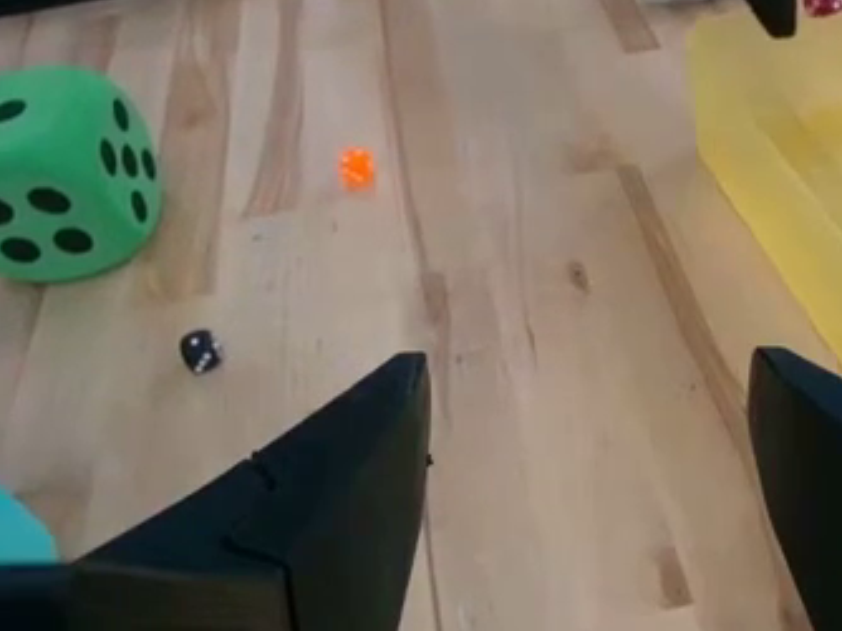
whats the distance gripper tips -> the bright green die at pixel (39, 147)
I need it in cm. 34.5 centimetres.
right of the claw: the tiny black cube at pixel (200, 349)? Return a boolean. False
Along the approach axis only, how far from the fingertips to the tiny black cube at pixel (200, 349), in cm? 22.7 centimetres.
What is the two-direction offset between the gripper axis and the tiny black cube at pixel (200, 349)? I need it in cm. 15.6 centimetres left, 10.7 centimetres down.
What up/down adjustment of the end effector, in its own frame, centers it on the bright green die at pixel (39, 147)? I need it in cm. 2.5 centimetres down.
